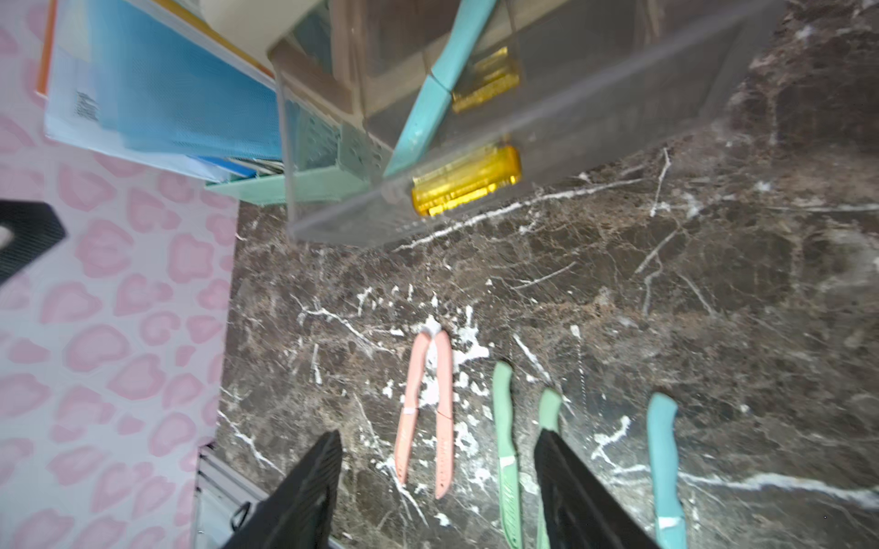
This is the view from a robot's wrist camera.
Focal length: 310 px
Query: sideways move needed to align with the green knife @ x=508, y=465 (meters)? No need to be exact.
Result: Probably 0.07 meters to the right.
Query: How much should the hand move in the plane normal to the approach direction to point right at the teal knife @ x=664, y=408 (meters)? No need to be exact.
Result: Shift 0.18 meters to the right and 0.11 meters down.
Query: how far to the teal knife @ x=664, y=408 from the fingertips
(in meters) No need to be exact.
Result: That's about 0.24 meters.
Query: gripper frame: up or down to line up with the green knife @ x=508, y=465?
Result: Go down.
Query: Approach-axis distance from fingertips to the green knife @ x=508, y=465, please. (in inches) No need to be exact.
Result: Something like 5 inches.
